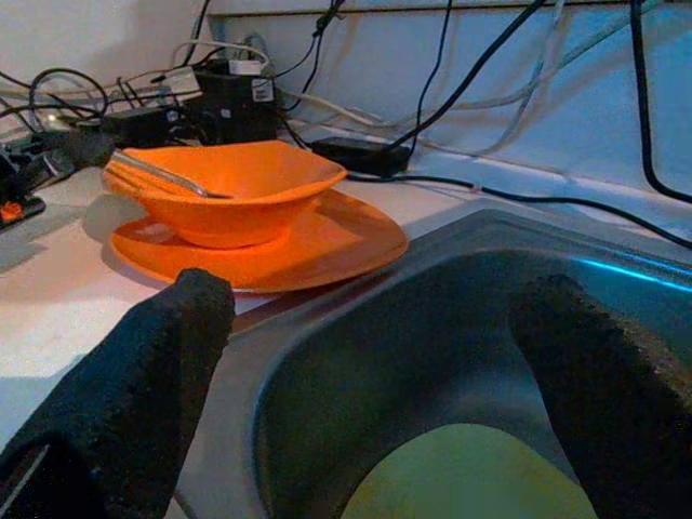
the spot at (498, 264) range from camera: 390 mm.
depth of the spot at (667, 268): 350 mm.
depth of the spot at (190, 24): 779 mm.
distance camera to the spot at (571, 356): 80 mm.
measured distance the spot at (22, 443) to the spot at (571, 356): 86 mm.
